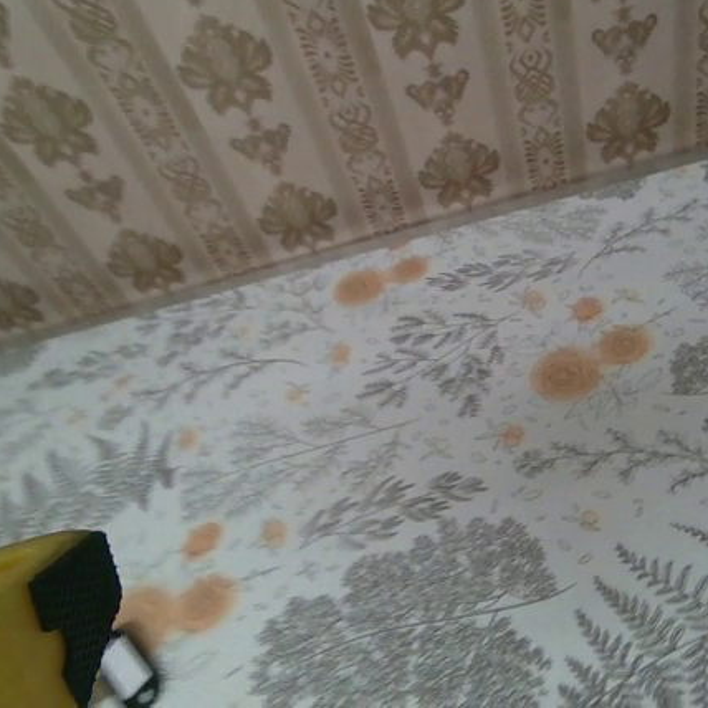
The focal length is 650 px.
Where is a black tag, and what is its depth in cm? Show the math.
Position in the image: (129, 672)
Edges: (104, 682), (153, 658)
Size in the image = √((153 - 104)² + (682 - 658)²) = 55 px
Real size ≈ 2.7 cm
Depth = focal length × real size / size in the image = 650 × 2.7 / 55 = 31.9 cm
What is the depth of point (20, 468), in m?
0.455
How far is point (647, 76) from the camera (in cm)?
49.7
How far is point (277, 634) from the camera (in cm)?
32.6
